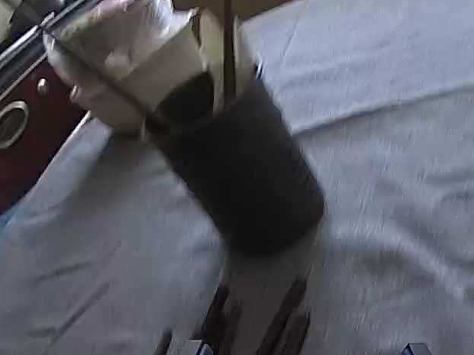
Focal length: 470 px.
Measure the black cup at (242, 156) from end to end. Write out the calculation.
Actual size ≈ 12.2 cm
Edge pixels: (188, 82), (301, 236)
Apparent size = sqrt((301 - 188)^2 + (236 - 82)^2) = 191 px
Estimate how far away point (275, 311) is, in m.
0.262
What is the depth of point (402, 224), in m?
0.265
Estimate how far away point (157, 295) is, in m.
0.314
